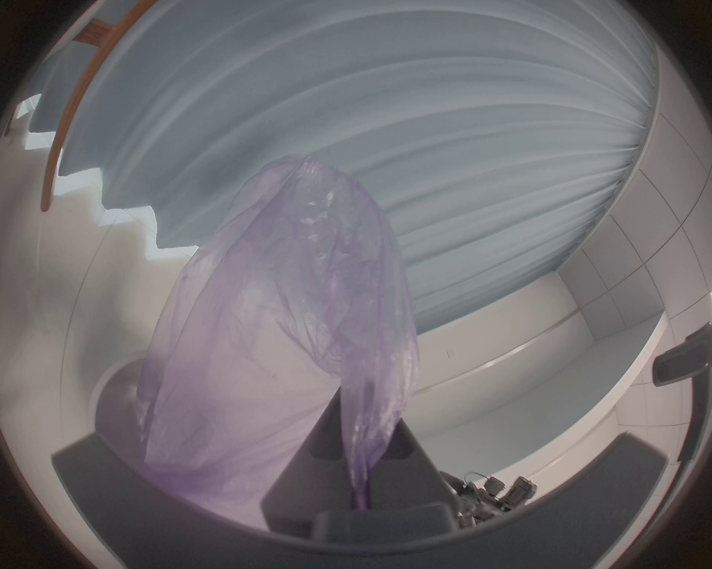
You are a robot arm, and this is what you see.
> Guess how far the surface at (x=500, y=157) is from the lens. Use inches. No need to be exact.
~18 inches
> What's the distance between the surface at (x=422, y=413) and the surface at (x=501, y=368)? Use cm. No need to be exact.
~100 centimeters
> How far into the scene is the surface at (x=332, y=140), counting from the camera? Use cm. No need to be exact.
~32 centimeters
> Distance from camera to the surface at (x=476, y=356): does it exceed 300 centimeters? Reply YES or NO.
NO
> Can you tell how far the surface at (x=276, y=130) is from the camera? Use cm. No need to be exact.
~32 centimeters
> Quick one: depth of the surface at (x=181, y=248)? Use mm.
~472 millimeters
